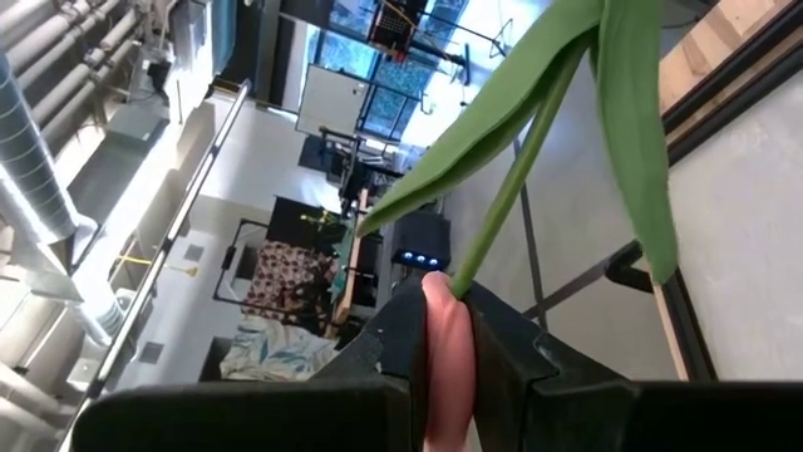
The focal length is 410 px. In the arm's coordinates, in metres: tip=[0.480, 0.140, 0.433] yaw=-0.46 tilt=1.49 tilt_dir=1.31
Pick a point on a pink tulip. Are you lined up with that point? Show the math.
Pink tulip: at (448, 365)
Where the gripper would land if lowered straight down: right of the picture
Offset right in the picture ≈ 0.004 m
Offset up in the picture ≈ -0.026 m
Picture right, in the arm's axes = (cos(yaw), sin(yaw)) = (cos(-0.46), sin(-0.46)) = (0.896, -0.444)
Picture up, in the arm's axes = (-sin(yaw), cos(yaw)) = (0.444, 0.896)
Move = offset right * picture right + offset up * picture up = 0.004 * (0.896, -0.444) + (-0.026) * (0.444, 0.896) = (-0.008, -0.025) m
Goal = tip + move = (0.480, 0.140) + (-0.008, -0.025) = (0.472, 0.115) m
Distance to move = sqrt((-0.008)^2 + (-0.025)^2) = 0.026 m
Lined up (within 0.02 m)? 0.026 >= 0.02, so no
